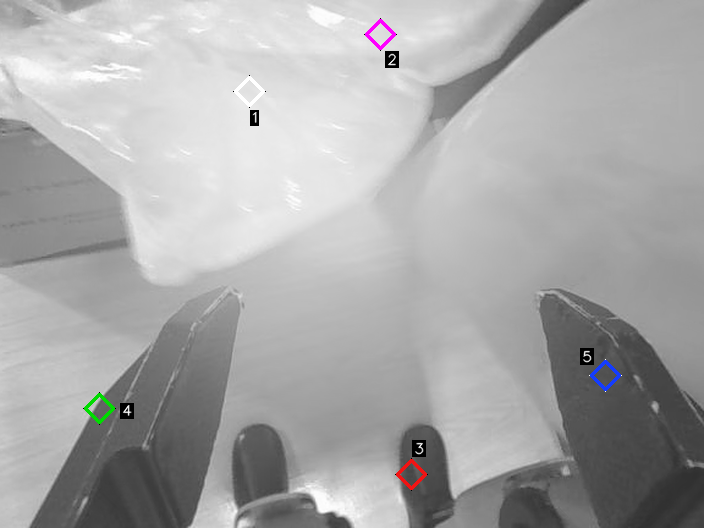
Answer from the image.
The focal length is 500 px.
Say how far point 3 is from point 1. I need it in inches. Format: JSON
{"result_in": 21.9}
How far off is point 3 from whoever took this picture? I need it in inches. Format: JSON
{"result_in": 24.8}
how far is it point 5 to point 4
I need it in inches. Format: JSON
{"result_in": 3.3}
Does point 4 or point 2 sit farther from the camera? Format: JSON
{"result": "point 2"}
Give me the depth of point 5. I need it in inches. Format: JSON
{"result_in": 3.4}
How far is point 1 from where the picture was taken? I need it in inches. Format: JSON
{"result_in": 7.9}
